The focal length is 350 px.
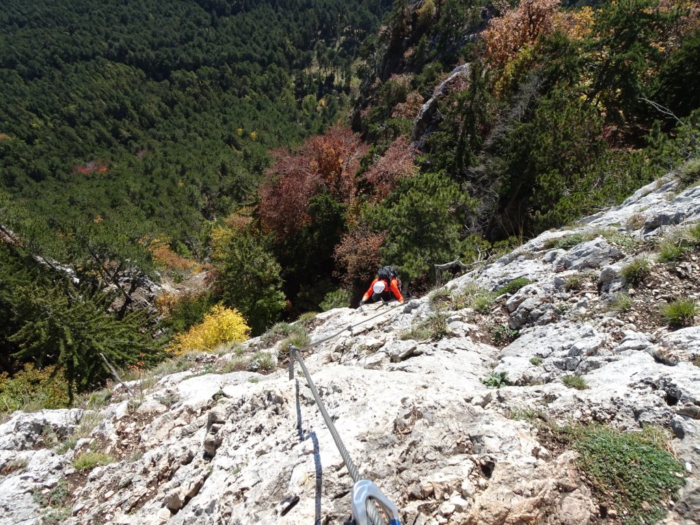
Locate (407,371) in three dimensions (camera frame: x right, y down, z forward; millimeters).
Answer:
(755, 1443, 4609)

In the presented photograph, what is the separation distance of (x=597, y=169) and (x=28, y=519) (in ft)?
47.4

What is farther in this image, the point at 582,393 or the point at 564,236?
the point at 564,236

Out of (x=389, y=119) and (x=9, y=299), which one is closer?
(x=9, y=299)

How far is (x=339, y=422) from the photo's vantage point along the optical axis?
3.51 metres

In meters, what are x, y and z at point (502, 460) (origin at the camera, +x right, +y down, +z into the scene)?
(1.23, 1.59, 2.81)

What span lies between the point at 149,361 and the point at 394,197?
45.7 feet

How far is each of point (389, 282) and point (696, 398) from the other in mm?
6976

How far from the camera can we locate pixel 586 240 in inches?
249

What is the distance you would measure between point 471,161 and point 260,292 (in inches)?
549

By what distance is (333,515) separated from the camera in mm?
2721

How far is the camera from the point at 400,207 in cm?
1278

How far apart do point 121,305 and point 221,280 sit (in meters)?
12.5

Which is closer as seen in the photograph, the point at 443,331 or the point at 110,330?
the point at 443,331

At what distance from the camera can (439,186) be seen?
1341 centimetres

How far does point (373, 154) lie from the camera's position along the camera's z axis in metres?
23.5

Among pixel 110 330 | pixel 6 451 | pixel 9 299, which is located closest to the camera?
pixel 6 451

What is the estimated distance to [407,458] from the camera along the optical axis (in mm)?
2977

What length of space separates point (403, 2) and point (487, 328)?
4575cm

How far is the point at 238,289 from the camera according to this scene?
70.0 ft

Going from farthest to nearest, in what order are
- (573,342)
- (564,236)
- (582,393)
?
(564,236) > (573,342) > (582,393)

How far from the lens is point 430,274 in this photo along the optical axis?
480 inches

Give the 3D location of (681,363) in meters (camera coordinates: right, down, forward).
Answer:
(3.16, 0.96, 3.32)
